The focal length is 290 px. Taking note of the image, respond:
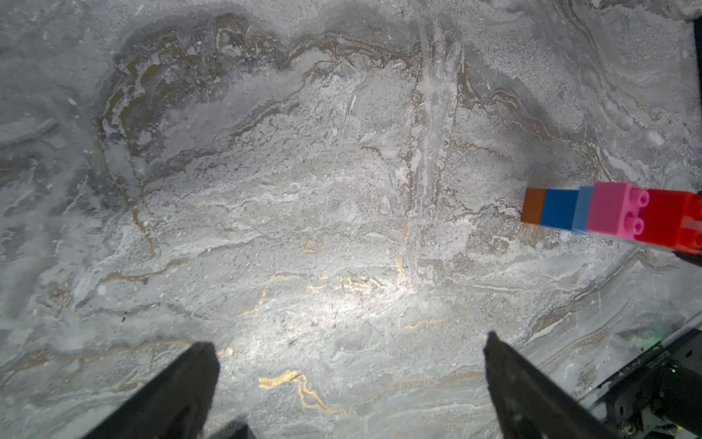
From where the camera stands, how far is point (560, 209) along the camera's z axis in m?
0.240

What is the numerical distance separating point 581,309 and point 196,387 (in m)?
0.377

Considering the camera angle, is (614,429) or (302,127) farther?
(614,429)

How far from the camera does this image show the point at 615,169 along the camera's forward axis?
12.38 inches

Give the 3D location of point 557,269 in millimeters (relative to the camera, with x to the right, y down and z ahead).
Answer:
(212, 47, 299)

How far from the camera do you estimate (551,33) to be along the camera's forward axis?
0.264 meters

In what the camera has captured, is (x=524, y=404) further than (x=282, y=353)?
No

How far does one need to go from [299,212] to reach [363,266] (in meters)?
0.063

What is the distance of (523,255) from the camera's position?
0.281 metres

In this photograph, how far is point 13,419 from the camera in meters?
0.163

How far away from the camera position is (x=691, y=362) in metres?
0.384

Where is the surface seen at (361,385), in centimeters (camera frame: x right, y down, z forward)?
(0.8, 12.1, 23.4)

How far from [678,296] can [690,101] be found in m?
0.236

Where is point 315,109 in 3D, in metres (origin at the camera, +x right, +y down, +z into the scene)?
(-0.025, -0.073, 0.198)

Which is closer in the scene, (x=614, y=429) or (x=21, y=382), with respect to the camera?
(x=21, y=382)

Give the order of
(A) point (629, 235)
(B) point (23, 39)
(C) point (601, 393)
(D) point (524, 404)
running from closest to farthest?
(D) point (524, 404) → (B) point (23, 39) → (A) point (629, 235) → (C) point (601, 393)

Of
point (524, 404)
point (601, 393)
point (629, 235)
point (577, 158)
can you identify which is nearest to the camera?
point (524, 404)

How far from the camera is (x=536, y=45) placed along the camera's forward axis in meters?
0.259

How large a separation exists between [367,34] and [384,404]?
271mm

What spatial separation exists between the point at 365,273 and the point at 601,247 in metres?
0.283

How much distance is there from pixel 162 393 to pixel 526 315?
1.024ft

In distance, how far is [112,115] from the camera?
6.30 inches

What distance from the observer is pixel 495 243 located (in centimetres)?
26.7
